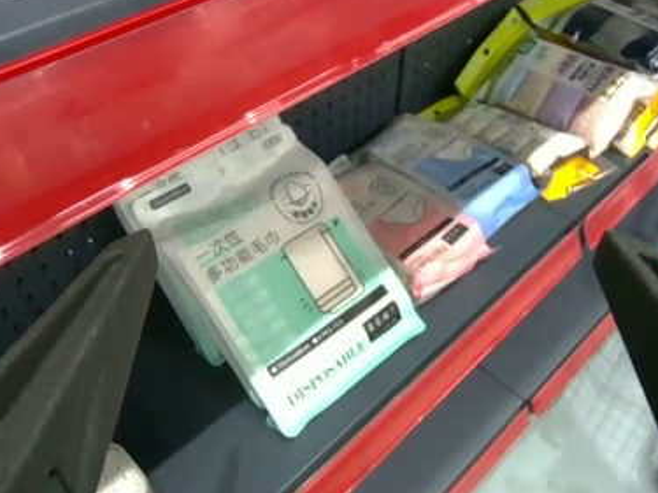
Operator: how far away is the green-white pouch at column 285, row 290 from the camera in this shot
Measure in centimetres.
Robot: Approximately 52.1 centimetres.
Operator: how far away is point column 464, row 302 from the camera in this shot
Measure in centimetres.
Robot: Approximately 60.9 centimetres.
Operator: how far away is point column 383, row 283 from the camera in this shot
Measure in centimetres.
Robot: Approximately 55.9 centimetres.
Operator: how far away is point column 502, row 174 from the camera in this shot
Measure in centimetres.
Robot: Approximately 68.3 centimetres.
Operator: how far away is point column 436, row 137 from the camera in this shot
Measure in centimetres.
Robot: Approximately 74.6 centimetres.
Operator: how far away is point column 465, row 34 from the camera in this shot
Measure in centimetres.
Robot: Approximately 85.1 centimetres.
